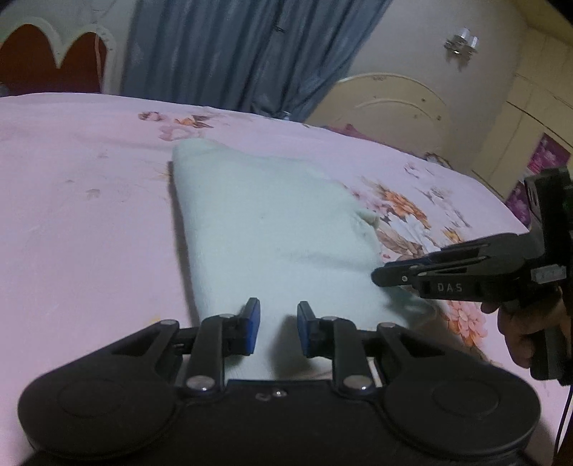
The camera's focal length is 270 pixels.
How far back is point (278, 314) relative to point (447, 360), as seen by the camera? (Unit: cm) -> 9.4 cm.
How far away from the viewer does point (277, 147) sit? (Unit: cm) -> 41.0 cm.
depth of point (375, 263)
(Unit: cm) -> 21.4 cm.
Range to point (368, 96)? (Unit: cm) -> 158.2 cm.
